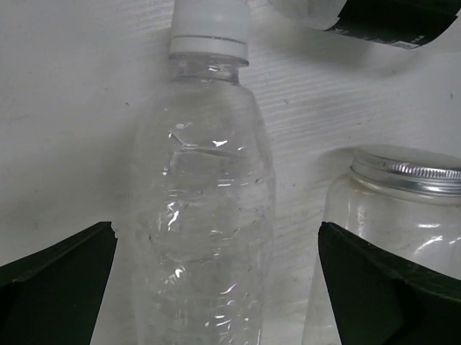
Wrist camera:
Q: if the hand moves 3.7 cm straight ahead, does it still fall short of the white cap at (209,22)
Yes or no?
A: yes
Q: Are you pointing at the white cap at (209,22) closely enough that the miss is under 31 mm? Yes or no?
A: no
